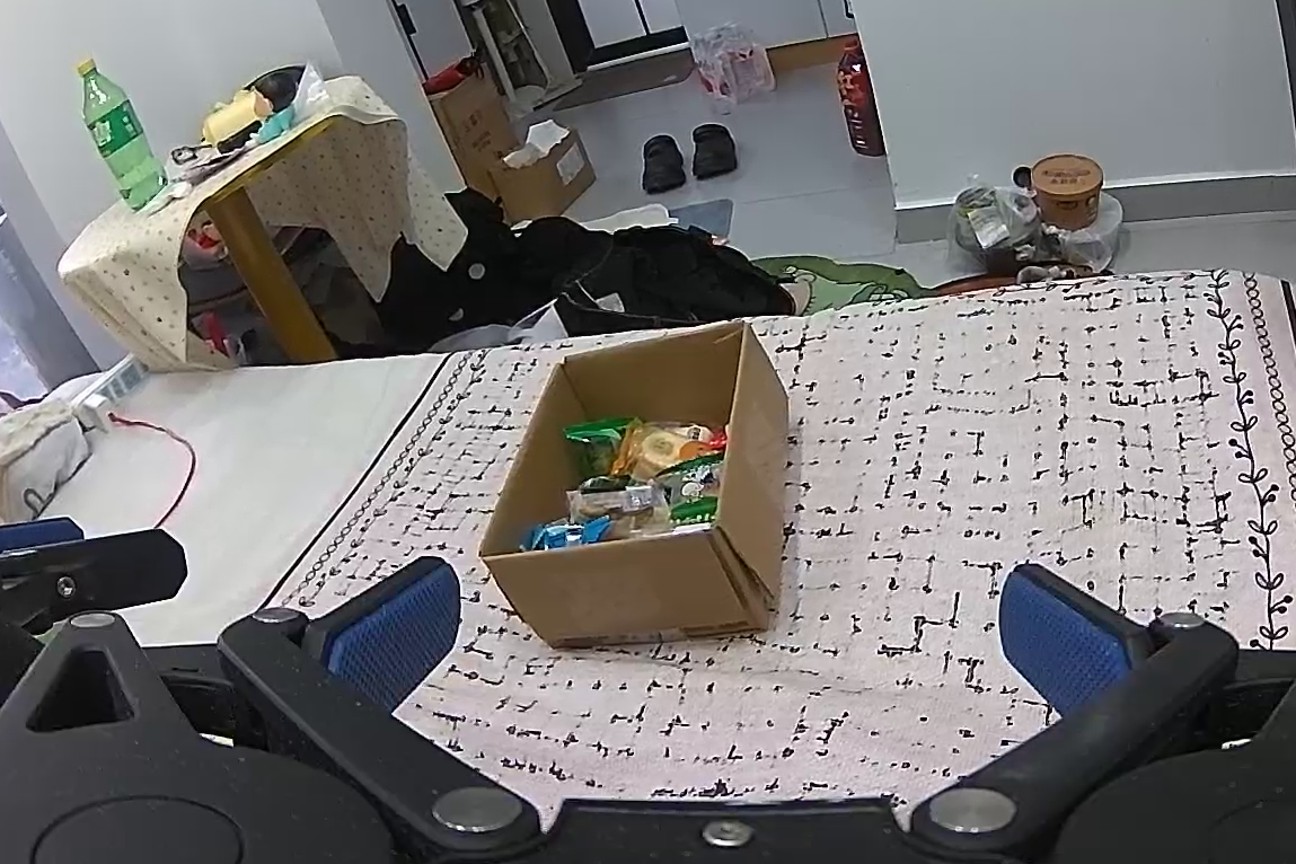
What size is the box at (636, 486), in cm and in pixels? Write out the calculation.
Real size ≈ 18.8 cm
Opposite edges: (499, 496), (784, 476)
Apparent size = √((784 − 499)² + (496 − 476)²) = 286 px
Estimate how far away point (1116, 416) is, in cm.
53.3
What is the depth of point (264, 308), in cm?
124.8
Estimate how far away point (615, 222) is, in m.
2.114
